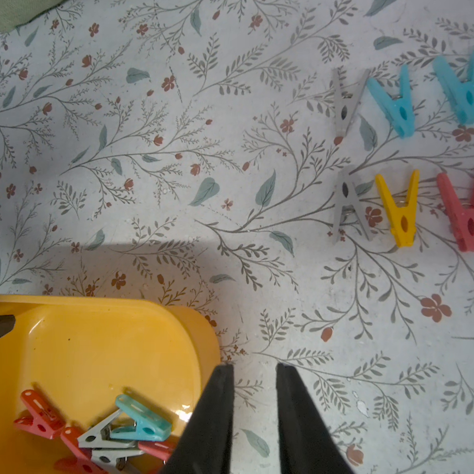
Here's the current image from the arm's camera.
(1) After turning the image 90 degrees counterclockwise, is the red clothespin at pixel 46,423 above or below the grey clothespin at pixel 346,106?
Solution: below
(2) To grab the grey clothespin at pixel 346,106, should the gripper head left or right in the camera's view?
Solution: right
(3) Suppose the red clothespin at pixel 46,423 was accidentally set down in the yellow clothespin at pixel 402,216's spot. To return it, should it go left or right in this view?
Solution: left
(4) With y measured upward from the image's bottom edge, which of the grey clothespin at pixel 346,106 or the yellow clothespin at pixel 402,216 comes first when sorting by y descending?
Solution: the grey clothespin
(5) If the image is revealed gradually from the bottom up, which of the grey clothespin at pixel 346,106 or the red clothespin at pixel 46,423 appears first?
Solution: the red clothespin
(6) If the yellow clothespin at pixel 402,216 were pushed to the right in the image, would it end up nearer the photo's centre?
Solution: no
